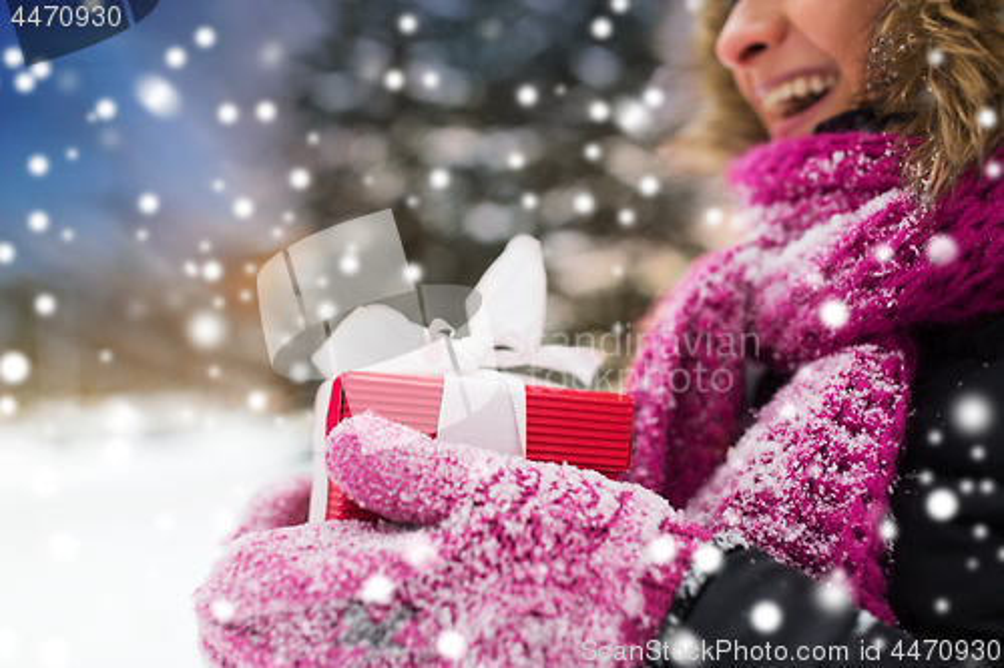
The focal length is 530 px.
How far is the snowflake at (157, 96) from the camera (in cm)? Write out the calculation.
Edge pixels: (137, 95), (178, 95)
Real size ≈ 5.1 cm
Apparent size = 178 - 137 = 41 px
Distance = focal length * real size / apparent size = 530 * 5.1 / 41 = 65.9 cm
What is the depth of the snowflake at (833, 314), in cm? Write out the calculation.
Edge pixels: (818, 314), (849, 314)
Real size ≈ 2.5 cm
Apparent size = 849 - 818 = 31 px
Distance = focal length * real size / apparent size = 530 * 2.5 / 31 = 42.7 cm
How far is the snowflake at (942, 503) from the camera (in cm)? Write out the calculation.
Edge pixels: (925, 504), (959, 504)
Real size ≈ 2.3 cm
Apparent size = 959 - 925 = 34 px
Distance = focal length * real size / apparent size = 530 * 2.3 / 34 = 35.9 cm
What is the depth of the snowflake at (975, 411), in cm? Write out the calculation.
Edge pixels: (973, 394), (973, 433)
Real size ≈ 2.7 cm
Apparent size = 433 - 394 = 39 px
Distance = focal length * real size / apparent size = 530 * 2.7 / 39 = 36.7 cm
